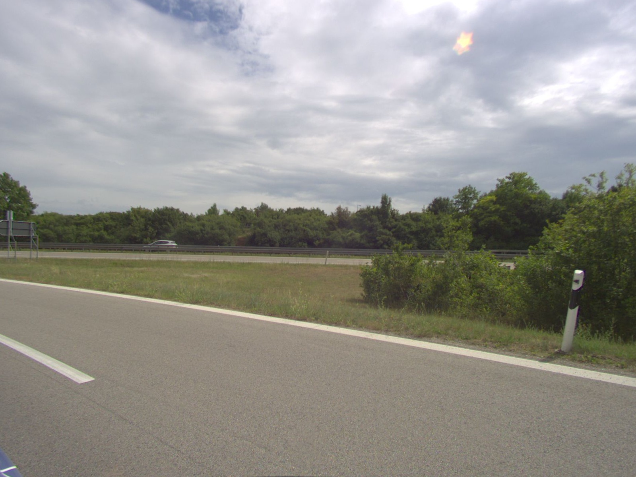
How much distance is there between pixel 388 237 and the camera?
59.1 metres

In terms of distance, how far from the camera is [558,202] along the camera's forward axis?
58.0 m

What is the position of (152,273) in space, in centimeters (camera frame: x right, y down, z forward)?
(-968, 198, 2250)

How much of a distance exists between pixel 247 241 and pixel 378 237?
1983 centimetres

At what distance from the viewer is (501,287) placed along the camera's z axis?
12.2 metres

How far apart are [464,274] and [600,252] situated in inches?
154

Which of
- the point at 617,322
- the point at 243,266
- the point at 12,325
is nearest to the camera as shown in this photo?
the point at 12,325

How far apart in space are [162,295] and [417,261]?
28.3 feet

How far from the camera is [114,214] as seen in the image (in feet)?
222

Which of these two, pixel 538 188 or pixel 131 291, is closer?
pixel 131 291

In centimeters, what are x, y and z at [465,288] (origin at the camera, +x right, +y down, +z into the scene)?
(487, 161, 1355)

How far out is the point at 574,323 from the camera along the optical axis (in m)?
10.5

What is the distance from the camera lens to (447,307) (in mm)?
13547

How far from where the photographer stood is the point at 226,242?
197 feet

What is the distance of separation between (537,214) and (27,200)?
269ft

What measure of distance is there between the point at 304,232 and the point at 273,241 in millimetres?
5706

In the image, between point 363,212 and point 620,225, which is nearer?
point 620,225

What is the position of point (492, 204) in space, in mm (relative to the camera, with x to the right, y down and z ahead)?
(25387, -4798, 59917)

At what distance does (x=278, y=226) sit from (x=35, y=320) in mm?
55893

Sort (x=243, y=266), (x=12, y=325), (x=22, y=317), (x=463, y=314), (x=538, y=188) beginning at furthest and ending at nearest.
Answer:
(x=538, y=188) > (x=243, y=266) > (x=463, y=314) > (x=22, y=317) > (x=12, y=325)

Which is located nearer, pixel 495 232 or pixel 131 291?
pixel 131 291

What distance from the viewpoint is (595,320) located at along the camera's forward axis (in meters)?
10.6

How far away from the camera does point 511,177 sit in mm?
61007
